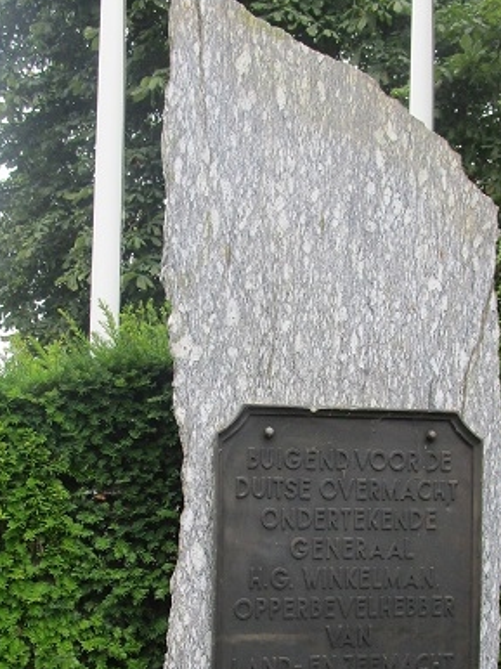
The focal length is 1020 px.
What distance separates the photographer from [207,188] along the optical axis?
9.56 feet

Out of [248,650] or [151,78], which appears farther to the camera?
[151,78]

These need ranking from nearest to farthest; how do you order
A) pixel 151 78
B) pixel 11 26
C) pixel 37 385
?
pixel 37 385
pixel 151 78
pixel 11 26

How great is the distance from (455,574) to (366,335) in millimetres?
756

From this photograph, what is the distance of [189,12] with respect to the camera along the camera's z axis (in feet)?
9.65

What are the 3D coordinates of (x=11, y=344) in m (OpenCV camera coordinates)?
(-0.87, 0.04, 3.76)

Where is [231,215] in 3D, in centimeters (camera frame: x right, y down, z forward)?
(-5, -34, 292)

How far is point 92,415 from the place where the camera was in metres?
3.48

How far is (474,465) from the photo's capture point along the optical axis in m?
3.02

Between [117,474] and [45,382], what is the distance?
395 millimetres

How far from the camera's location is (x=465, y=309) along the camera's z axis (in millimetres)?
3101

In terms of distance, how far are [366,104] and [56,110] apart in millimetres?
9308

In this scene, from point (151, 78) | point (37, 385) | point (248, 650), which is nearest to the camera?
point (248, 650)

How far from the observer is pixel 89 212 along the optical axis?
1134cm

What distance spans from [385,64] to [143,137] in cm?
273

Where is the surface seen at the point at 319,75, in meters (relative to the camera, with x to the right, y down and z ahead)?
(0.21, -0.77, 3.04)

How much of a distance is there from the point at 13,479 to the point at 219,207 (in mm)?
1190

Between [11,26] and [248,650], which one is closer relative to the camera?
[248,650]

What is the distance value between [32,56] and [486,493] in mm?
10188

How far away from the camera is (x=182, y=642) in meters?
2.74

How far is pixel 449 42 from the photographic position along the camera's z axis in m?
10.9

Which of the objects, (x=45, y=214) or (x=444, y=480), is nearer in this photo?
(x=444, y=480)

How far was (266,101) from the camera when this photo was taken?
2.98m
